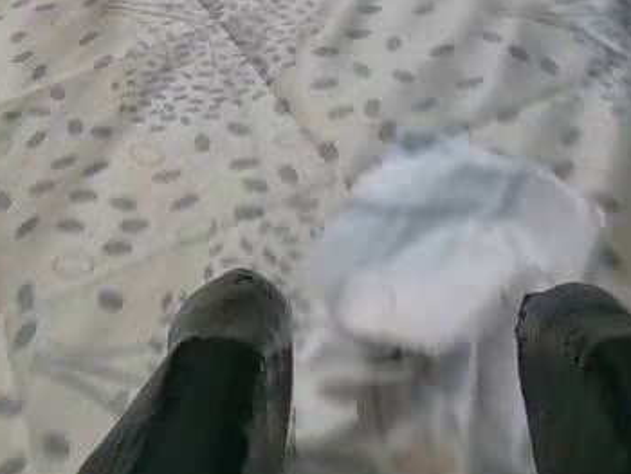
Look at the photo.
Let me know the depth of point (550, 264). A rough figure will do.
13 centimeters
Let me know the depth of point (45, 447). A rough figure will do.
16 centimeters
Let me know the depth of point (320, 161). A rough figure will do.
21 centimeters
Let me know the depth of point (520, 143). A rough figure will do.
20 centimeters
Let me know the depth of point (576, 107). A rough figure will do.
21 centimeters
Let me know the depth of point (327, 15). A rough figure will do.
26 centimeters
